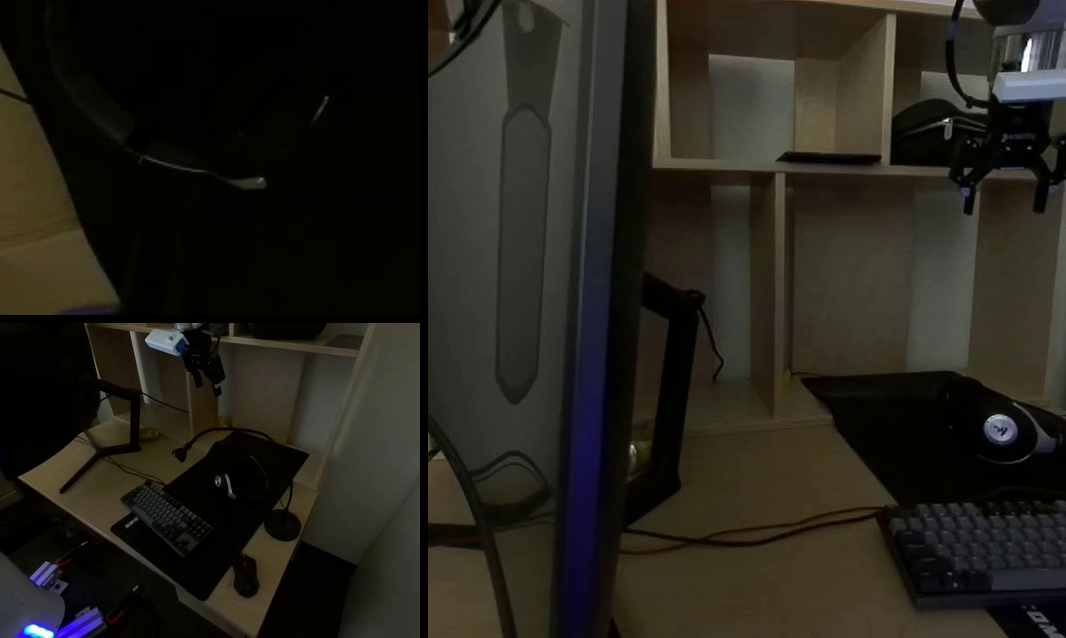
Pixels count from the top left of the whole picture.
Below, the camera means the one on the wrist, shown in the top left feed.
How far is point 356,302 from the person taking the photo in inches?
26.72

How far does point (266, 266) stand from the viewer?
0.667 m

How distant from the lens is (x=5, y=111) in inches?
23.73

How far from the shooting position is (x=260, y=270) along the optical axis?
26.32 inches

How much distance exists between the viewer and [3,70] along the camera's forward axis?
58.4cm

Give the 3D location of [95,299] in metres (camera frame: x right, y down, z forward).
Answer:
(-0.100, 0.124, 0.702)

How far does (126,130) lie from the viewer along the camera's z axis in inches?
23.45

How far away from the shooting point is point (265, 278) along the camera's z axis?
0.673 metres

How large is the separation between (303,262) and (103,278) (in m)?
0.171

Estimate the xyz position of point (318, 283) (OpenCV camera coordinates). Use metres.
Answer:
(0.093, 0.107, 0.671)

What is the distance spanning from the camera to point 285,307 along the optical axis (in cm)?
68.9
